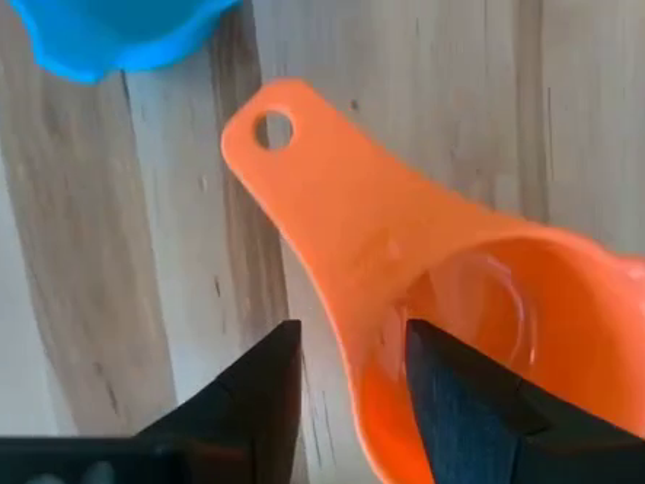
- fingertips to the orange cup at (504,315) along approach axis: 49 mm
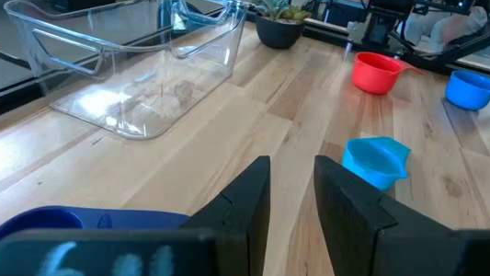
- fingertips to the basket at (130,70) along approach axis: 165 mm
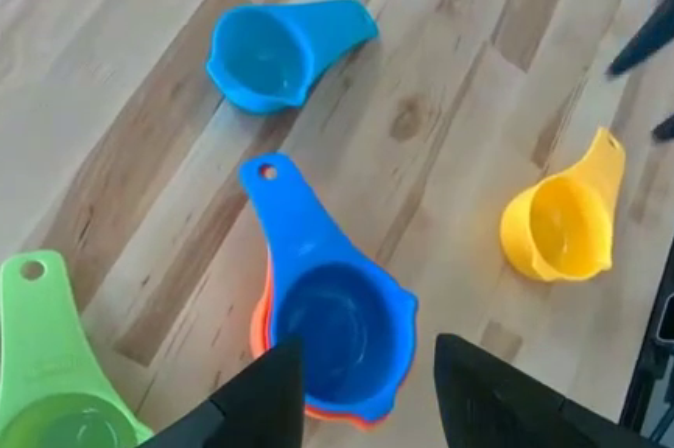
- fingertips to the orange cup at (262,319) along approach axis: 129 mm
